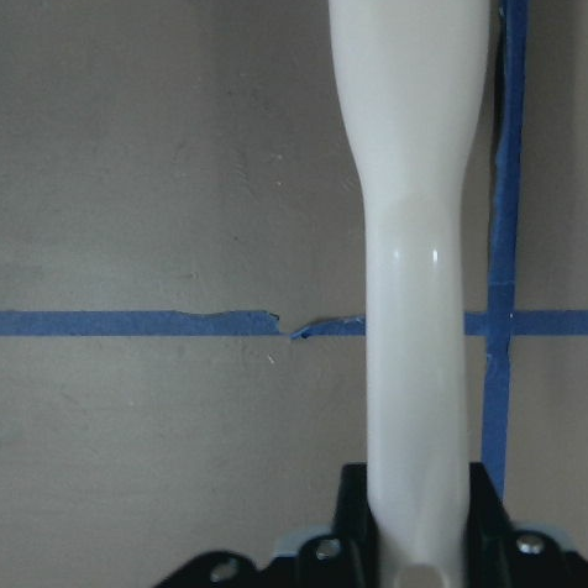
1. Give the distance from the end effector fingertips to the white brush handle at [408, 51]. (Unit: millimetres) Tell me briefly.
The white brush handle at [408, 51] lies roughly 118 millimetres from the fingertips.
